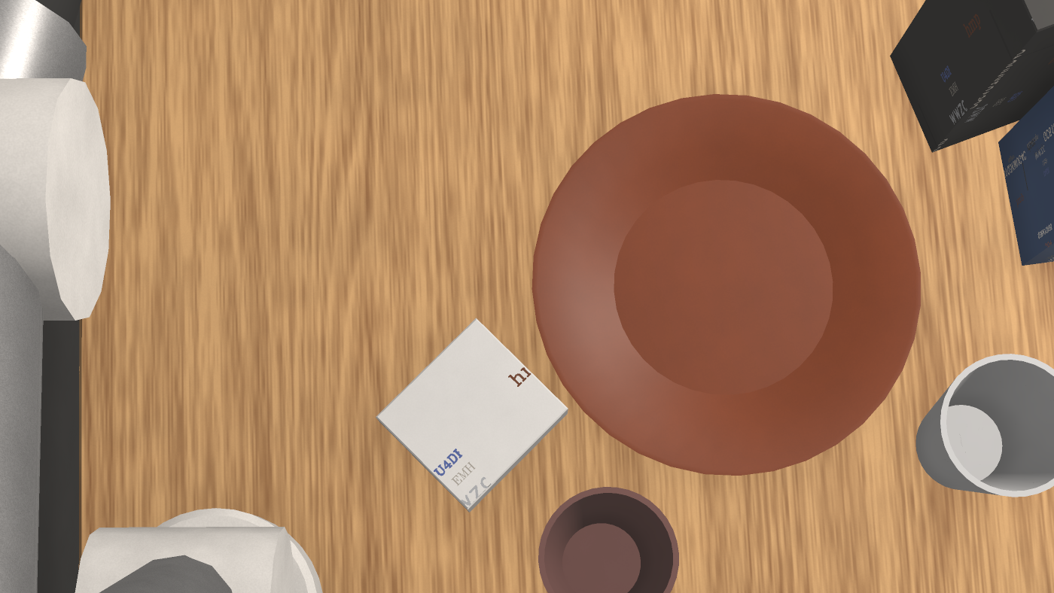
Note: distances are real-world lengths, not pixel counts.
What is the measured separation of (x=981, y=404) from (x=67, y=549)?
53.4cm

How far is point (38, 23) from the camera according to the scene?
0.603 meters

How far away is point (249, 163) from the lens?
981mm

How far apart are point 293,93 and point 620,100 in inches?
7.50

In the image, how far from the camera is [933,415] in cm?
88.5

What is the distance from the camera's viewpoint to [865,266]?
37.72 inches

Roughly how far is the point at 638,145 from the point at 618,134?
0.014m

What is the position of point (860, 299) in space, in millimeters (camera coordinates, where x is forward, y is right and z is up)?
(956, 187, -1)

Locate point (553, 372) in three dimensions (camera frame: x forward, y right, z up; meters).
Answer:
(0.959, 0.015, -0.043)

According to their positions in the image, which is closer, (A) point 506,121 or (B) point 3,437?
(B) point 3,437

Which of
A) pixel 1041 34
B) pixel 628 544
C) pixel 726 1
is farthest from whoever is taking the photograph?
pixel 726 1

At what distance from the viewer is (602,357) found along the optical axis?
3.114 ft

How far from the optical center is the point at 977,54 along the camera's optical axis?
0.857m

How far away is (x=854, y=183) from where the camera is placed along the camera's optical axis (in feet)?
3.157

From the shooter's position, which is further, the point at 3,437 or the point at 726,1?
the point at 726,1

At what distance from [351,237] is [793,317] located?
0.255 metres

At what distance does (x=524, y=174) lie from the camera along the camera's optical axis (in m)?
0.980
